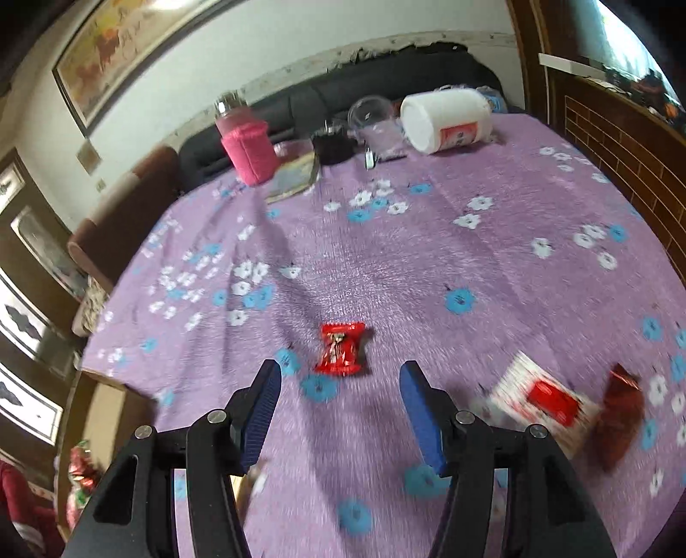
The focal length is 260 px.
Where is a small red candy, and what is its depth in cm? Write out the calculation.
Location: (342, 349)
Edge pixels: (338, 376), (342, 323)
Apparent size = sqrt((342 - 338)**2 + (376 - 323)**2) = 53 px
Actual size ~ 3.8 cm
Distance = focal length * actual size / apparent size = 260 * 3.8 / 53 = 18.6 cm
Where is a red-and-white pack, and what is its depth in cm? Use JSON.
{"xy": [543, 401], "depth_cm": 11.0}
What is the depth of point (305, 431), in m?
0.16
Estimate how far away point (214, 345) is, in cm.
22.7
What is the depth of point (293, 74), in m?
1.07
